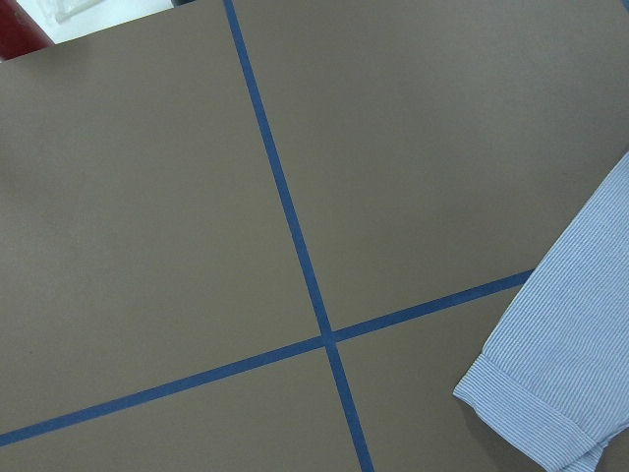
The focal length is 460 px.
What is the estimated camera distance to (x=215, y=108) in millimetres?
476

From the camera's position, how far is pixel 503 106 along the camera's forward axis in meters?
0.453

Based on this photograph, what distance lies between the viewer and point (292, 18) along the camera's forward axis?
50.0cm

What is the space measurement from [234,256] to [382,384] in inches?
6.98

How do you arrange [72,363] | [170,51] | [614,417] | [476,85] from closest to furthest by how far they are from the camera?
1. [614,417]
2. [72,363]
3. [476,85]
4. [170,51]

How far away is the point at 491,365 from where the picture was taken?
1.264ft

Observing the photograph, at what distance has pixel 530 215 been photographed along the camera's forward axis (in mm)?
421

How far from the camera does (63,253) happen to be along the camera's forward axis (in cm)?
44.5

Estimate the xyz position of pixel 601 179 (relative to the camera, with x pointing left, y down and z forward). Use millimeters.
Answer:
(-268, -55, 425)

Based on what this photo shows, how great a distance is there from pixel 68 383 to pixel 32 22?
42.9 centimetres

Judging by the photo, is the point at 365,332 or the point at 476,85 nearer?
the point at 365,332

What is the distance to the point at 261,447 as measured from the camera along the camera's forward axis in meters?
0.384

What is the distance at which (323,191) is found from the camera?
44.3 cm

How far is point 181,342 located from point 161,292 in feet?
0.168

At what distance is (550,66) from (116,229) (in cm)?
46.4

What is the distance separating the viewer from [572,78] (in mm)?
455

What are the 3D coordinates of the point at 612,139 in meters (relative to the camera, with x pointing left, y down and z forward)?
(-0.284, -0.095, 0.435)

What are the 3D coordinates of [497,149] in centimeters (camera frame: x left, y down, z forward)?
(-17.6, -8.6, 44.1)

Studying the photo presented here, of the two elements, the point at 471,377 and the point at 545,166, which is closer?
the point at 471,377

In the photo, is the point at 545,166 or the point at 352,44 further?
the point at 352,44

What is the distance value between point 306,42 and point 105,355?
372mm

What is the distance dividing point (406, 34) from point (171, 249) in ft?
1.077

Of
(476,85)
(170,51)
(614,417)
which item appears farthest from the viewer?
(170,51)
